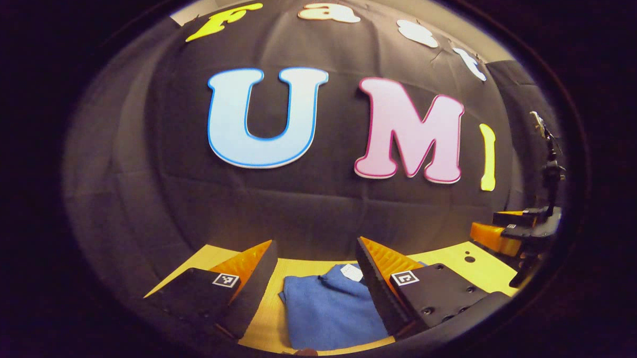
Query: Depth reading at the surface at (199,83)?
Result: ~31.3 cm
Query: In terms of distance to the camera, which is greater: the surface at (330,240) or the surface at (258,156)?
Result: the surface at (330,240)
Query: I want to know how far the surface at (267,176) is from the camera.
Result: ~38.7 cm
Query: Camera distance of the surface at (370,75)?
Result: ~34.4 cm
Query: Camera-to-surface at (265,183) range?
Result: ~39.0 cm
